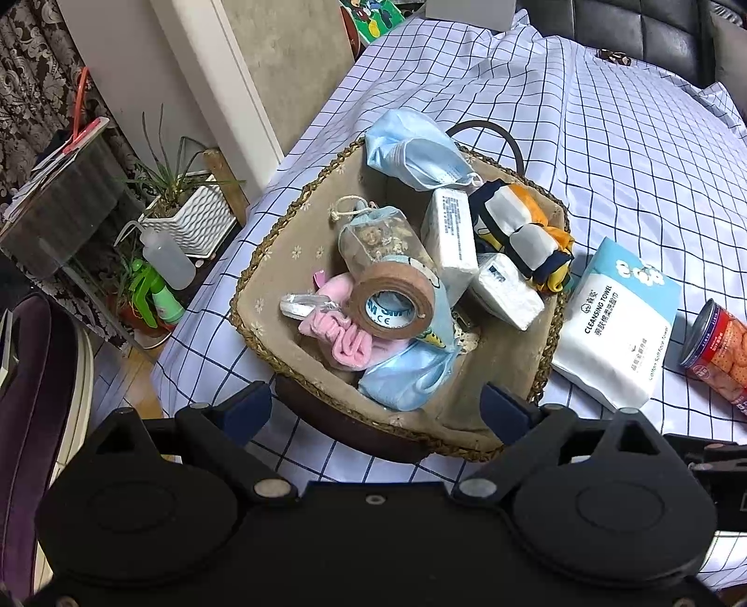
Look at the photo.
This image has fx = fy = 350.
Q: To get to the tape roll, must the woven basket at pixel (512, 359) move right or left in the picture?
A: Left
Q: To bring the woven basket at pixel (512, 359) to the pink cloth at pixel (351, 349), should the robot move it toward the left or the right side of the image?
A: Left
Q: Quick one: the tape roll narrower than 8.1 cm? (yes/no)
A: Yes
